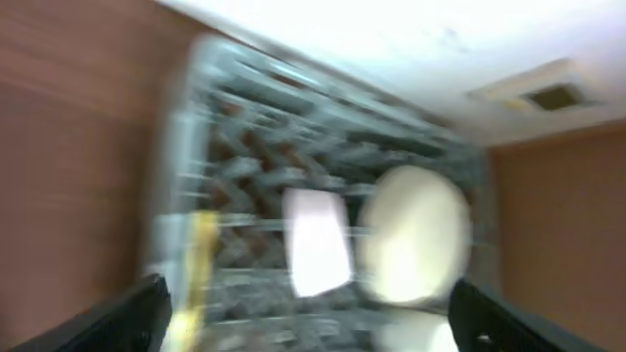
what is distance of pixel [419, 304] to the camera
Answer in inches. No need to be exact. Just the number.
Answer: 17
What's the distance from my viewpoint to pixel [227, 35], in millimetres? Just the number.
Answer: 419
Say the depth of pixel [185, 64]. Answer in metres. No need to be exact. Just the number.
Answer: 0.38
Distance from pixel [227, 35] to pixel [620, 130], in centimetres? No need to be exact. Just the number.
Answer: 65
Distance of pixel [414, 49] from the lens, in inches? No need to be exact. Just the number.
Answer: 16
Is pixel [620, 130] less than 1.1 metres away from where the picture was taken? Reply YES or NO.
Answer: YES.
